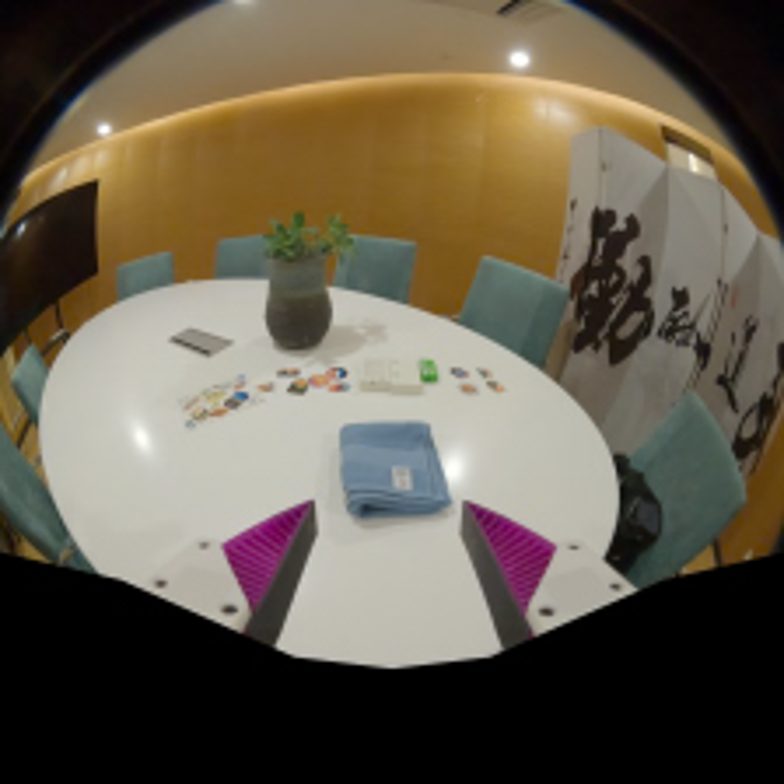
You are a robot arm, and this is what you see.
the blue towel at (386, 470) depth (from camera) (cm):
49.2
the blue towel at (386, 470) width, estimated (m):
0.167
